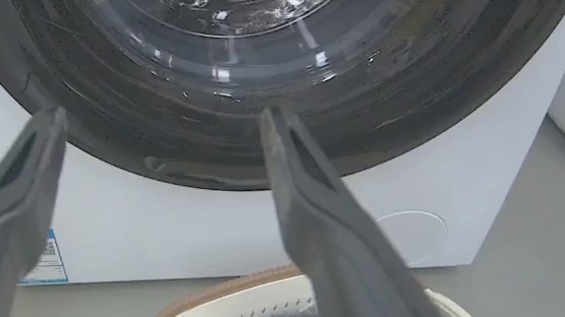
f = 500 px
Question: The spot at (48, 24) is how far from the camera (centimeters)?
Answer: 37.2 cm.

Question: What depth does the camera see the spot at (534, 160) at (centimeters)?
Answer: 93.1 cm.

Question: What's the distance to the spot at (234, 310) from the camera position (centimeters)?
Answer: 52.9 cm.

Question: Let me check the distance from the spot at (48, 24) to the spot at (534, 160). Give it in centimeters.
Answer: 82.9 cm.

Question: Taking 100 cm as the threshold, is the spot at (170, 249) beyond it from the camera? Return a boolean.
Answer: False

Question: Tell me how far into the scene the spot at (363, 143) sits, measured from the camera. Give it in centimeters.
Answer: 48.7 cm.

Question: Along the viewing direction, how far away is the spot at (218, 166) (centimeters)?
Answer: 48.7 cm.

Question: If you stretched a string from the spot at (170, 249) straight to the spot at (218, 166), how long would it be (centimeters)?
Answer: 17.6 cm.

